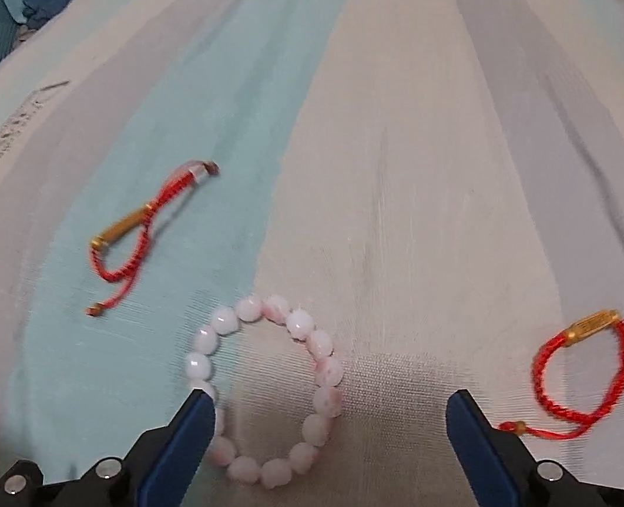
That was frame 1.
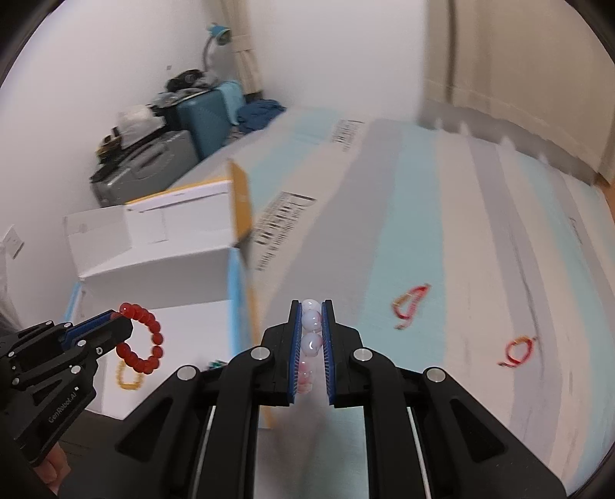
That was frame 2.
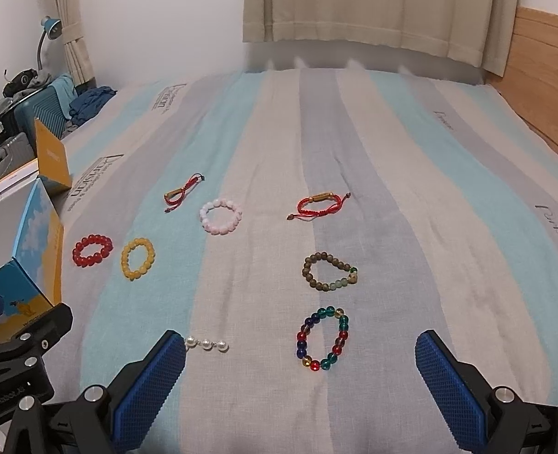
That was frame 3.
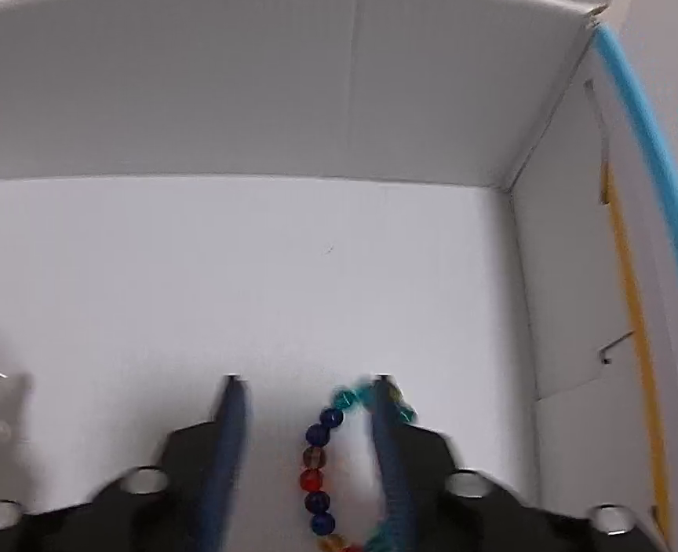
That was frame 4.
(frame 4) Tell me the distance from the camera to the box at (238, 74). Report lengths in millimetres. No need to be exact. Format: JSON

{"answer_mm": 186}

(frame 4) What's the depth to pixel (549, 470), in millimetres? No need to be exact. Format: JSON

{"answer_mm": 183}

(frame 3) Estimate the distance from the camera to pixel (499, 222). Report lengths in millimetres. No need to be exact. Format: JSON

{"answer_mm": 380}

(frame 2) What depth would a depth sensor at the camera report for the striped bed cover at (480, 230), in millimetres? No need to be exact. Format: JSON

{"answer_mm": 489}

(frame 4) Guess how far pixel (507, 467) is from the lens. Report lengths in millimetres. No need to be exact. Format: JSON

{"answer_mm": 193}

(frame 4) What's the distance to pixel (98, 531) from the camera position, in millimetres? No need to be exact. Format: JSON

{"answer_mm": 62}

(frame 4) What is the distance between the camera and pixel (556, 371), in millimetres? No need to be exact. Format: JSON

{"answer_mm": 192}

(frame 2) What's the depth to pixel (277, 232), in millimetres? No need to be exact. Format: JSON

{"answer_mm": 515}

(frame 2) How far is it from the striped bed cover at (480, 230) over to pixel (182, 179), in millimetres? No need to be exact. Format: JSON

{"answer_mm": 1021}

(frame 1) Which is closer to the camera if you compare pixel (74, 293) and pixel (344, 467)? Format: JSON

{"answer": "pixel (344, 467)"}

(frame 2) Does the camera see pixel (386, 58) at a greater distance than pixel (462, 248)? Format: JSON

{"answer": true}

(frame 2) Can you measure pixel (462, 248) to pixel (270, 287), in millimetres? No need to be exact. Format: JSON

{"answer_mm": 415}

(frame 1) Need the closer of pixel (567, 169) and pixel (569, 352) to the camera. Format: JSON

{"answer": "pixel (569, 352)"}

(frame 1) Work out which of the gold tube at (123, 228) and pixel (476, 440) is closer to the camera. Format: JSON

{"answer": "pixel (476, 440)"}

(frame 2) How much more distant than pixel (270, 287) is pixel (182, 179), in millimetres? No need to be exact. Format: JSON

{"answer_mm": 397}

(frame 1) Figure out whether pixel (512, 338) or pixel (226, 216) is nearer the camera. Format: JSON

{"answer": "pixel (512, 338)"}

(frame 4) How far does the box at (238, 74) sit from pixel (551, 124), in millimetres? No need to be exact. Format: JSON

{"answer_mm": 140}

